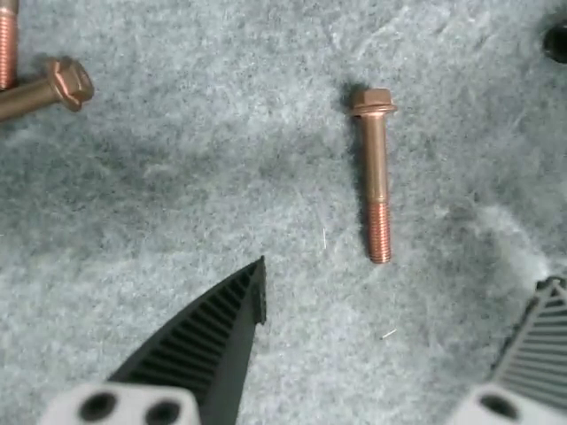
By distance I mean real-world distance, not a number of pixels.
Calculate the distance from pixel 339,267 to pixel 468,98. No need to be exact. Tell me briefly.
10 cm
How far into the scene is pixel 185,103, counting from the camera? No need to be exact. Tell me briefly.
Its depth is about 17 cm.
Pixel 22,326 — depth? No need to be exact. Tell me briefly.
Roughly 16 cm.
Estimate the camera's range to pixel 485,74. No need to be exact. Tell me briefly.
I'd say 19 cm.
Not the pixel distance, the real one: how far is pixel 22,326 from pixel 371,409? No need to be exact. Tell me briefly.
Looks like 15 cm.
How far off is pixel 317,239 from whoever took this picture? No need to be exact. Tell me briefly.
Roughly 18 cm.
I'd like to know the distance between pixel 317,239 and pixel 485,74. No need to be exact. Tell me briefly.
Around 11 cm, point to point.
